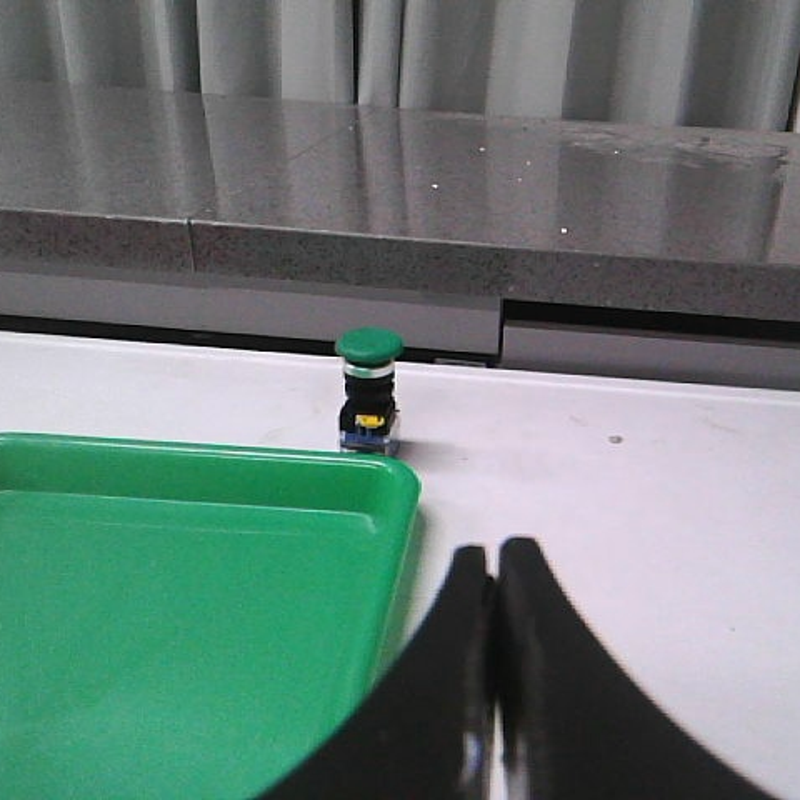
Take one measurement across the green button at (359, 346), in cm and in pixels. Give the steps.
True size ≈ 3.7 cm
Endpoints: (335, 346), (402, 346)
Apparent size = 402 - 335 = 67 px
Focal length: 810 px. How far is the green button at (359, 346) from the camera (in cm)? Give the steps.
Distance = focal length * true size / apparent size = 810 * 3.7 / 67 = 44.7 cm
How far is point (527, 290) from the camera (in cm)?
57.5
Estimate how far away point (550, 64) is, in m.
1.122
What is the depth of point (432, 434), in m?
0.522
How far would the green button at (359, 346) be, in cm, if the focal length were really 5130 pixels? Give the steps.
Distance = focal length * true size / apparent size = 5130 * 3.7 / 67 = 283.3 cm
